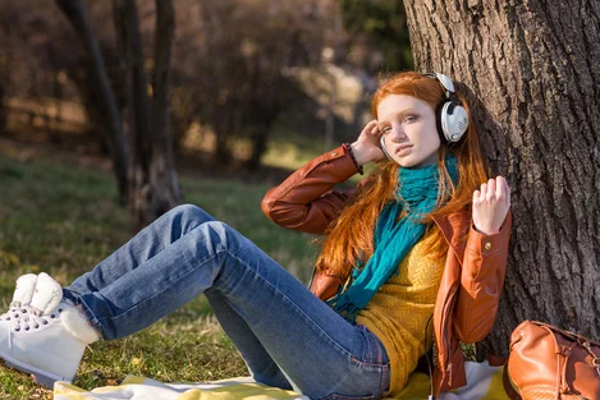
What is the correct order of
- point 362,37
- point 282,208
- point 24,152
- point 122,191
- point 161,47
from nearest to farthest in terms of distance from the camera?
1. point 282,208
2. point 161,47
3. point 122,191
4. point 24,152
5. point 362,37

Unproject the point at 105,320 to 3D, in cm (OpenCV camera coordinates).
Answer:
(-72, 45, 329)

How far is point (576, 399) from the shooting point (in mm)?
3362

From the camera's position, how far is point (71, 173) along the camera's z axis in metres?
12.7

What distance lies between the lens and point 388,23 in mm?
14330

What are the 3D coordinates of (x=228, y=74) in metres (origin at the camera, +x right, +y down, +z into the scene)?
(-1.29, -2.26, 16.08)

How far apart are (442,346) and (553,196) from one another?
0.88 m

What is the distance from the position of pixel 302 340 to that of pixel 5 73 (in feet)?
41.5

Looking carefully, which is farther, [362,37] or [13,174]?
[362,37]

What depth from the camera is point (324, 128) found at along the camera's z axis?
17.7 m

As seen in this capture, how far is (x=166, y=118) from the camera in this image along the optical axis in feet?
26.4

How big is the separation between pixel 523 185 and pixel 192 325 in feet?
7.14

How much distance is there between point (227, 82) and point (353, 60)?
2606 mm

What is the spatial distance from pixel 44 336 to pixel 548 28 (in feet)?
7.83

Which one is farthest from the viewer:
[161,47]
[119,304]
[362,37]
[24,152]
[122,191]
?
[362,37]

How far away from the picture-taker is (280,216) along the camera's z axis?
3.92 meters

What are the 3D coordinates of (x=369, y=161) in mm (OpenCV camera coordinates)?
(304, -169, 3945)

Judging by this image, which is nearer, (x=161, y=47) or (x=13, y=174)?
(x=161, y=47)

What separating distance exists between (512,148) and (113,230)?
5.58 m

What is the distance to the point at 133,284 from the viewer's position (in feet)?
10.8

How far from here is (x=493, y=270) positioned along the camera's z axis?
11.0 ft

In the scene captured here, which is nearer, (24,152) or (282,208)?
(282,208)

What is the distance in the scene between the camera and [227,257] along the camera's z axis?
10.8ft
